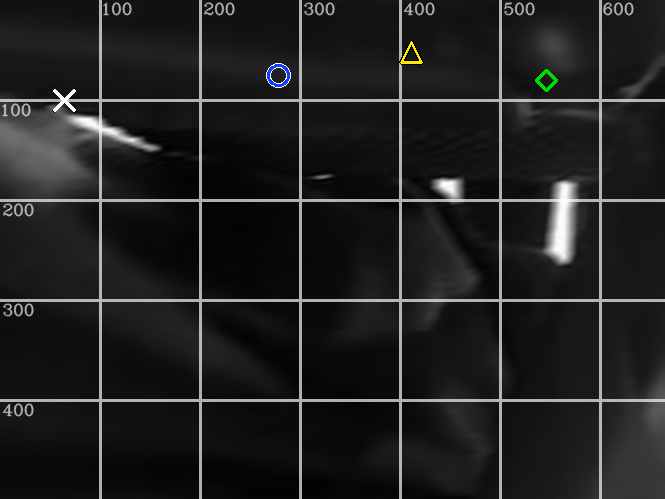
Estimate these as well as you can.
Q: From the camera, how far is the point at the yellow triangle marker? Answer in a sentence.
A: I'd estimate 6.1 centimeters.
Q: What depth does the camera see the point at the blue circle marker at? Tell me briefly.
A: Approximately 6.6 centimeters.
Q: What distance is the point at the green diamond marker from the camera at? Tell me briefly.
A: Roughly 6.2 centimeters.
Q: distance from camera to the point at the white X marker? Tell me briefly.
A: Around 7.5 centimeters.
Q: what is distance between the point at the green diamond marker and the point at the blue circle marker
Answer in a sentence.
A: The distance is about 2.2 centimeters.
